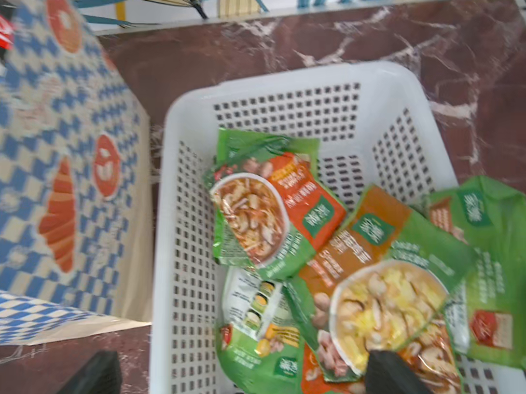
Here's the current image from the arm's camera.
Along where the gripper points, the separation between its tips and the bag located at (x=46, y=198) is 118 mm.
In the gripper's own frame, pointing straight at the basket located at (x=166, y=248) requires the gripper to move down.
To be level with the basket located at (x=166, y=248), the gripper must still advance 178 mm.
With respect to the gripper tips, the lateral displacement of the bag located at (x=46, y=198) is 125 mm to the left.
